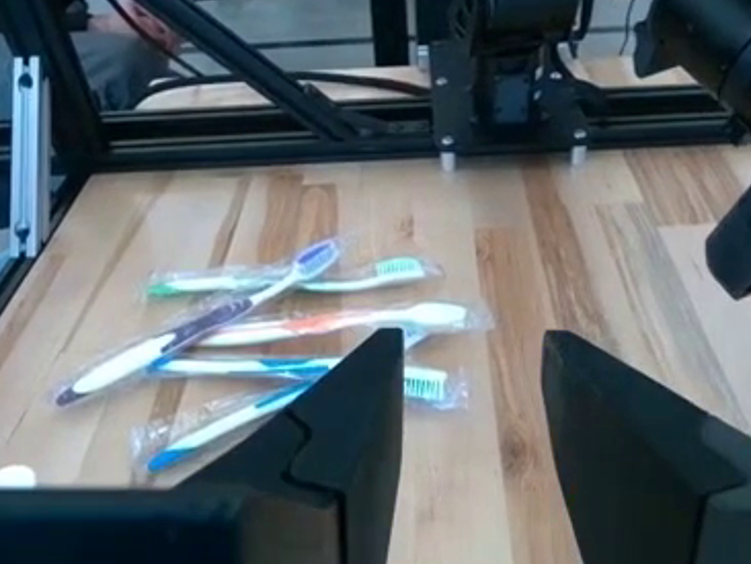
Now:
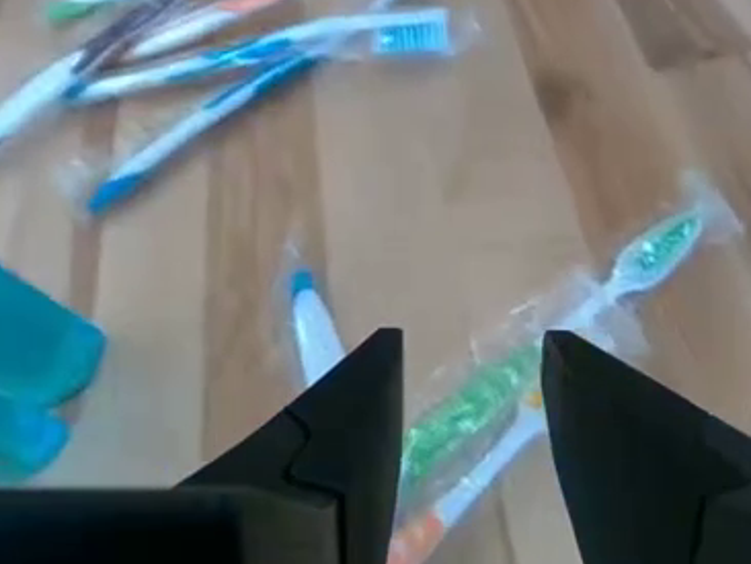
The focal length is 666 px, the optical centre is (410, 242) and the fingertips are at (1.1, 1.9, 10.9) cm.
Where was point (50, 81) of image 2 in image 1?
[143, 352]
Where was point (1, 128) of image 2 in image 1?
[96, 383]
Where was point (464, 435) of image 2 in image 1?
out of view
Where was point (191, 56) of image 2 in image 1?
[252, 359]
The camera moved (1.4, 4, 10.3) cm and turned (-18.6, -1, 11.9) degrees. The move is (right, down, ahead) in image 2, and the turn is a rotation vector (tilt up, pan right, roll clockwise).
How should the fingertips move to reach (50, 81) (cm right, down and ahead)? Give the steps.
Same point in image 1: (143, 352)
Lens distortion: small
Corrected for the turn = (143, 352) rotated by (18.6, 1, -11.9) degrees = (165, 186)
Shift in x = 165 - 50 = 115 px
Pixels from centre = 165 - 410 = -245 px
Depth = (focal length * move right - pixels from centre * move ahead) / shift = (666 * 1.4 - (-245) * 10.3) / 115 = (932.4 - (-2523.5)) / 115 = 3455.9 / 115 = 30.1 cm
Right of the camera ~ -16.5 cm
Down from the camera ~ -7.3 cm
Offset = (right, down, depth) - fingertips = (-16.5, -7.3, 30.1) - (1.1, 1.9, 10.9) = (-17.6, -9.2, 19.2) cm
Between the fingers? no
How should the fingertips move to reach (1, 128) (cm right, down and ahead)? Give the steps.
Same point in image 1: (96, 383)
Lens distortion: small
Corrected for the turn = (96, 383) rotated by (18.6, 1, -11.9) degrees = (131, 224)
Shift in x = 131 - 1 = 130 px
Pixels from centre = 131 - 410 = -279 px
Depth = (focal length * move right - pixels from centre * move ahead) / shift = (666 * 1.4 - (-279) * 10.3) / 130 = (932.4 - (-2873.7)) / 130 = 3806.1 / 130 = 29.3 cm
Right of the camera ~ -18.3 cm
Down from the camera ~ -5.1 cm
Offset = (right, down, depth) - fingertips = (-18.3, -5.1, 29.3) - (1.1, 1.9, 10.9) = (-19.4, -7.0, 18.4) cm
Between the fingers? no
